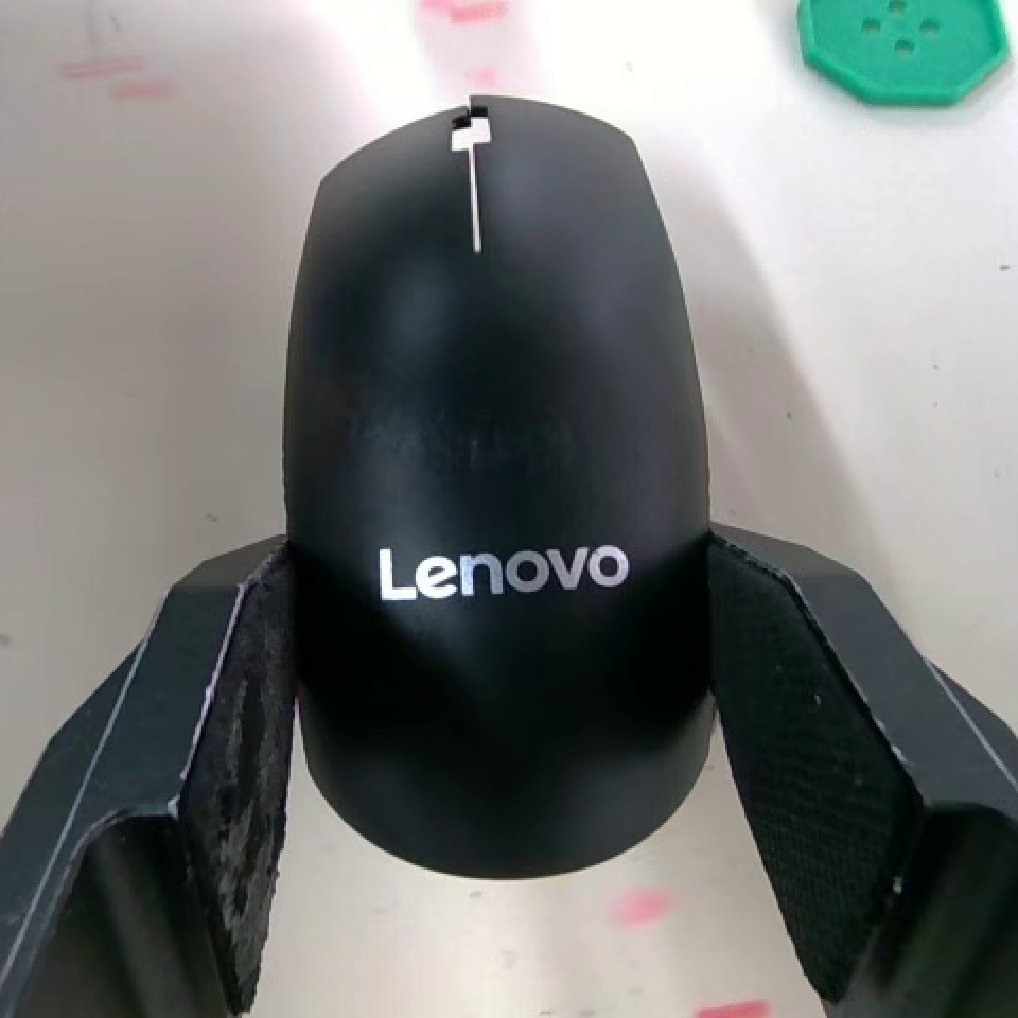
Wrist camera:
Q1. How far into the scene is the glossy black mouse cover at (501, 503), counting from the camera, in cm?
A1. The z-distance from the camera to the glossy black mouse cover at (501, 503) is 8.7 centimeters.

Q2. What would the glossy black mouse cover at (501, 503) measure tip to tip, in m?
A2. At its longest, the glossy black mouse cover at (501, 503) measures roughly 0.094 meters.

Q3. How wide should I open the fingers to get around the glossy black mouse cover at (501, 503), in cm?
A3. The width across the glossy black mouse cover at (501, 503) works out to 5.0 centimeters.

